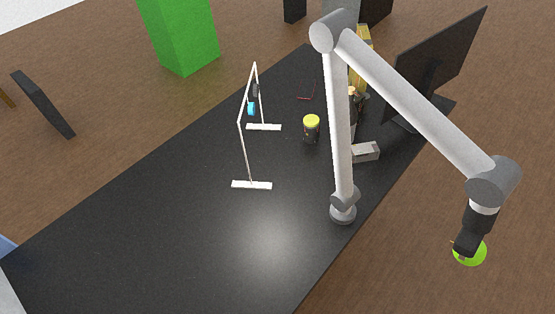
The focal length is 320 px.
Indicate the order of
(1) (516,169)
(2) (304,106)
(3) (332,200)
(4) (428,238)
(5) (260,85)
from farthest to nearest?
(4) (428,238)
(5) (260,85)
(2) (304,106)
(3) (332,200)
(1) (516,169)

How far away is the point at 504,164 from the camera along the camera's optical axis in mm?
608

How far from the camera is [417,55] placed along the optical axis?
1139mm

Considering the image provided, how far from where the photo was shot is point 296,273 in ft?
3.407

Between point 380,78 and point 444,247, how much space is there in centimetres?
159.4

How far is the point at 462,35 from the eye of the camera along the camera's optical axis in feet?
4.132

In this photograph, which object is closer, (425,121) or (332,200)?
(425,121)

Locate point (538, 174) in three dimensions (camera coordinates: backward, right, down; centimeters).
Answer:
(-215.9, 174.3, 12.0)

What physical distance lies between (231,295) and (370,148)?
749mm

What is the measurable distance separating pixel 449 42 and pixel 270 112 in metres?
0.790

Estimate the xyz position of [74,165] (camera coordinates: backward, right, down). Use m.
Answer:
(-2.491, -1.562, 0.063)

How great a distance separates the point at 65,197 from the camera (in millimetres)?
2297

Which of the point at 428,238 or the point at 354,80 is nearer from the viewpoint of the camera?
the point at 354,80

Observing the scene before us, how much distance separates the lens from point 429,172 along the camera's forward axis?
7.318 feet

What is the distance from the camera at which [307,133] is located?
134.7cm

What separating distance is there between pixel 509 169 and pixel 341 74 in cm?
38.5

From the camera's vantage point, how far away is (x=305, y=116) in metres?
1.339

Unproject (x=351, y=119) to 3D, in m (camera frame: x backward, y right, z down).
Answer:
(-1.212, 0.279, -0.141)

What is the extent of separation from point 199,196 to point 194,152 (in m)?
0.240

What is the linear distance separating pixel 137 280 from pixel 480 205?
100.4 centimetres

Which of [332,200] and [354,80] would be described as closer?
[332,200]

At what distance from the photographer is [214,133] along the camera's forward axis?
4.836ft

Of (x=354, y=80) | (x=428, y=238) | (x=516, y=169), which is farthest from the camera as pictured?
(x=428, y=238)
